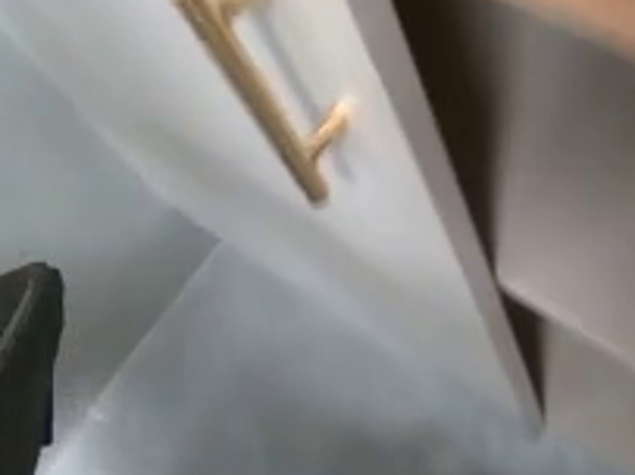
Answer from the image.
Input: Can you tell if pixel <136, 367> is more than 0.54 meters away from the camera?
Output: Yes.
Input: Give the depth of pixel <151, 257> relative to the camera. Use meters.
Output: 1.04
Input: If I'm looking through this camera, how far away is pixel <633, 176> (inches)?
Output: 22
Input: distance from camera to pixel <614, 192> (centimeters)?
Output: 57
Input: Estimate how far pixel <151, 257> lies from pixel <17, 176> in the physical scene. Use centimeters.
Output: 20
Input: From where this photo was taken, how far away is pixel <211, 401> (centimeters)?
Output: 106
